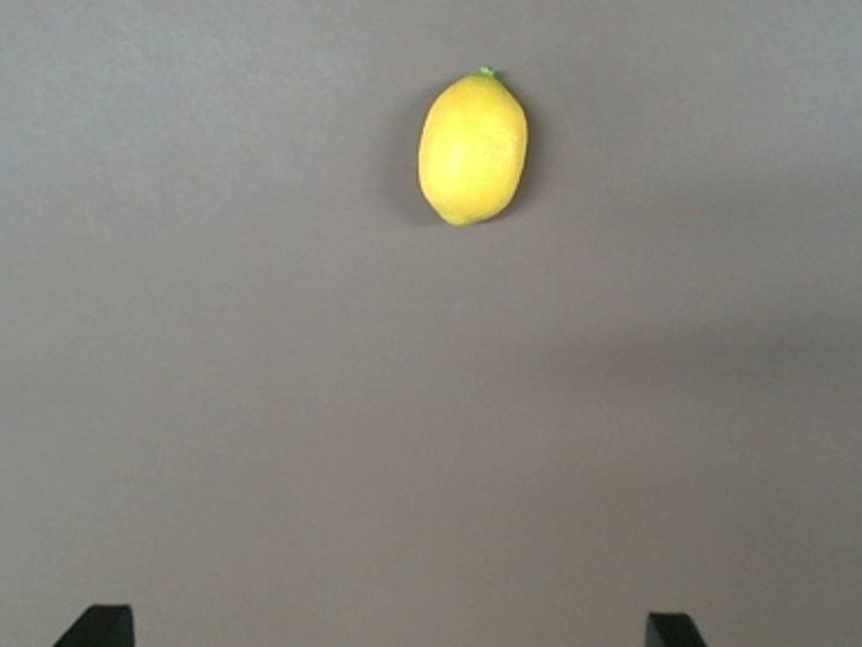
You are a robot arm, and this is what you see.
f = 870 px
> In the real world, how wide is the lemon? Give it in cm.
About 6.1 centimeters.
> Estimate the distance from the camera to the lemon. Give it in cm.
About 49.4 centimeters.
